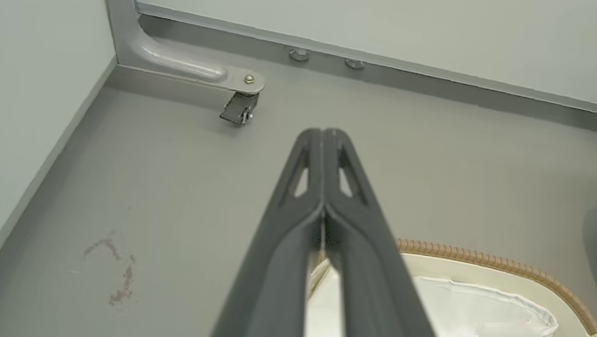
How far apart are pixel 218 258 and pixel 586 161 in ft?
2.185

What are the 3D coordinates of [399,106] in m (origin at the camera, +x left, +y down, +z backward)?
(-0.182, -0.110, -0.747)

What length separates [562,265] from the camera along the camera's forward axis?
613 millimetres

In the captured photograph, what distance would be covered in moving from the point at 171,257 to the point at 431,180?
393 mm

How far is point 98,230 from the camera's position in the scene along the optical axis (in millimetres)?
525

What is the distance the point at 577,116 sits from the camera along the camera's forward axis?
0.826 meters

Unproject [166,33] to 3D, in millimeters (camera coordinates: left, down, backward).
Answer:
(234, -242, -747)

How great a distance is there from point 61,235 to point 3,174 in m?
0.135

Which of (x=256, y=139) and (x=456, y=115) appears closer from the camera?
(x=256, y=139)

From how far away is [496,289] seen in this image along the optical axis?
1.442 feet

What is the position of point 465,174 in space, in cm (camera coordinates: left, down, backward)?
(-27.0, 0.8, -68.1)

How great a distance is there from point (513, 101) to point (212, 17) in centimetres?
59.3

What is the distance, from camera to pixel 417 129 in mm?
722

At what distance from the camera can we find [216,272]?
52.2 centimetres

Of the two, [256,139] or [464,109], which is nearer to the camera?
[256,139]

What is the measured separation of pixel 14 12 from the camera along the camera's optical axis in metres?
0.349

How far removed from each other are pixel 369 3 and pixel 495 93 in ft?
1.183

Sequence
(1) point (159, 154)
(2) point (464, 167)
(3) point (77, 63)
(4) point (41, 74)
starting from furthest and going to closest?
(2) point (464, 167) > (1) point (159, 154) > (3) point (77, 63) > (4) point (41, 74)

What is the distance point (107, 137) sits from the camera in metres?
0.602

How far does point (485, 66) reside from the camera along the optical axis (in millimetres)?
695

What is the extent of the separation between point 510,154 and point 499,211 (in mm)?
134

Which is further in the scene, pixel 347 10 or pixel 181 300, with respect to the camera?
pixel 347 10

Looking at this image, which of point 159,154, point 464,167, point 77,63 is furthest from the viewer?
point 464,167
